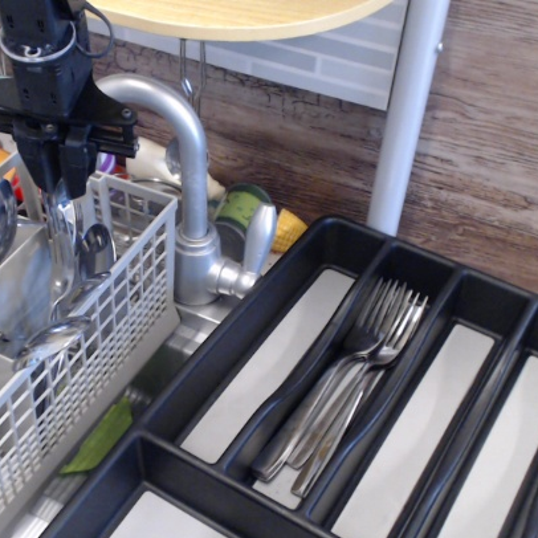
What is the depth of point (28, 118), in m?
0.474
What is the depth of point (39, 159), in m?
0.492
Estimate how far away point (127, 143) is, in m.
0.473
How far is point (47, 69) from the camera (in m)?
0.430
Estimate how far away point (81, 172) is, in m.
0.488
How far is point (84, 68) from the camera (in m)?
0.465
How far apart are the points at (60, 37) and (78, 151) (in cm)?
7.3
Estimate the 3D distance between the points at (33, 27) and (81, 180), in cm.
10.8
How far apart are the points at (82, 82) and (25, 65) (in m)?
0.055
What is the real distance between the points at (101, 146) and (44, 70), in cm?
6.1
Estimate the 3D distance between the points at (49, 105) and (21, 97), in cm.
1.6
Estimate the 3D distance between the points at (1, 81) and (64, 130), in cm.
4.6
